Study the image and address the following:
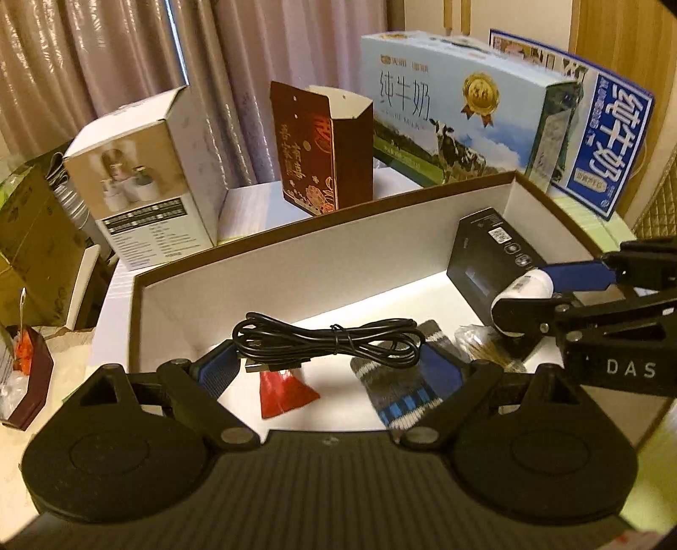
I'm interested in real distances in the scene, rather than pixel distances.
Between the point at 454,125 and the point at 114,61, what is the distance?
48.23 inches

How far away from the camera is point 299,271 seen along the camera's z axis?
25.0 centimetres

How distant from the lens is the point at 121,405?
0.062 m

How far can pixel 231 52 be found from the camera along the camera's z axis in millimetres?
907

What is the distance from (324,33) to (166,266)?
3.659 ft

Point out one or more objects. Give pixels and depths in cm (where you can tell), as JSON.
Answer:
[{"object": "red packet", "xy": [284, 394], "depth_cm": 23.6}, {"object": "black carton", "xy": [487, 262], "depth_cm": 24.9}, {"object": "dark red gift bag", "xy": [322, 152], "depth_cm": 30.9}, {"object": "striped sock", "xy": [402, 389], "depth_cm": 22.7}, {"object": "coiled black cable", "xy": [326, 339]}, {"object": "white product box", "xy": [157, 182], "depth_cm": 28.4}]

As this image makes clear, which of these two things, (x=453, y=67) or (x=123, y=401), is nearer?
(x=123, y=401)

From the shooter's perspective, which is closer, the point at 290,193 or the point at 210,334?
the point at 210,334

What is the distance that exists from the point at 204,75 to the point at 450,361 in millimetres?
1205

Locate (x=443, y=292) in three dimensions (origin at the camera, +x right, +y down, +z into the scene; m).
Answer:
(0.115, 0.025, 0.307)

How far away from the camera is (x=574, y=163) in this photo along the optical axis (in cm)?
36.3

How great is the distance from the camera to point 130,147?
24.6 centimetres

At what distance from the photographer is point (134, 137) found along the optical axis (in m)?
0.241

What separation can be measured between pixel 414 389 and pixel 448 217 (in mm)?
149

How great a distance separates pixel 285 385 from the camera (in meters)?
0.237

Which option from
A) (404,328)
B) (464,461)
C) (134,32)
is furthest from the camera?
(134,32)

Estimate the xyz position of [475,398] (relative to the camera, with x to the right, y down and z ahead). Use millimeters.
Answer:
(38, 34, 72)

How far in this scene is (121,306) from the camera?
1.073ft
